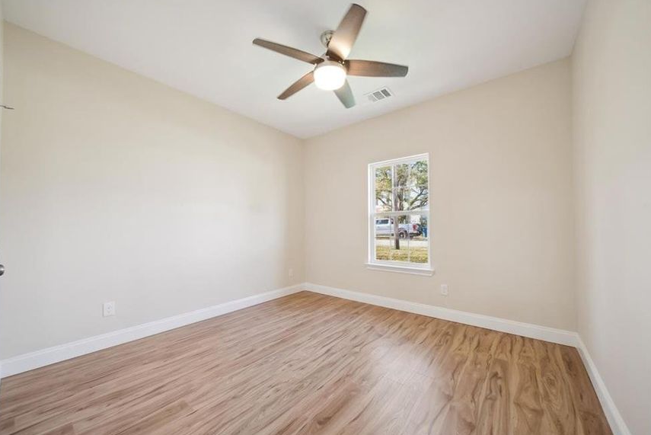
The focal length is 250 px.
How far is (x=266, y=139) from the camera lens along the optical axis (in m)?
4.01

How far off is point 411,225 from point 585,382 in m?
2.11

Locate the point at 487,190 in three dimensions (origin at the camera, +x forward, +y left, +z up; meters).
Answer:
(2.79, -1.79, 0.29)

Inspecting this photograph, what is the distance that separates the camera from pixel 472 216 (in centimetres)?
288

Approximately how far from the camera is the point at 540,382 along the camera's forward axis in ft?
5.87

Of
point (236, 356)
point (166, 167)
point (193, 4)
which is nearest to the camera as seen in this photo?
point (193, 4)

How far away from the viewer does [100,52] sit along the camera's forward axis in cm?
237

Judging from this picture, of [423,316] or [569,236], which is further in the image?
[423,316]

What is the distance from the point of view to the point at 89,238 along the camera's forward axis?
2.35 meters

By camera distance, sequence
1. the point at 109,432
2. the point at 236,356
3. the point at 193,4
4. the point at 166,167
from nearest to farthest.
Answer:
the point at 109,432
the point at 193,4
the point at 236,356
the point at 166,167

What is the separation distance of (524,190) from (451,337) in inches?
65.7

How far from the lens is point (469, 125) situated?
115 inches

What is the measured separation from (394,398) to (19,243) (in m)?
3.08

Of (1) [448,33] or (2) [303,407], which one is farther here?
(1) [448,33]

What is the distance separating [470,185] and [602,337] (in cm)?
173

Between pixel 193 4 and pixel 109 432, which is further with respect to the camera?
pixel 193 4

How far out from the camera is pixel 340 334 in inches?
105

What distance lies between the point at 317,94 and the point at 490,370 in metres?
3.21

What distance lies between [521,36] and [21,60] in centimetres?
410

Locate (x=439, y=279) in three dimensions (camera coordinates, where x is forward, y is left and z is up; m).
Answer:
(3.08, -1.40, -0.76)

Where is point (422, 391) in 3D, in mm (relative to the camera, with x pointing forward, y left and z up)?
(1714, -671, -1200)

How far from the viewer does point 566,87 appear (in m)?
2.40

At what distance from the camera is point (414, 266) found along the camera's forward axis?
11.0 ft
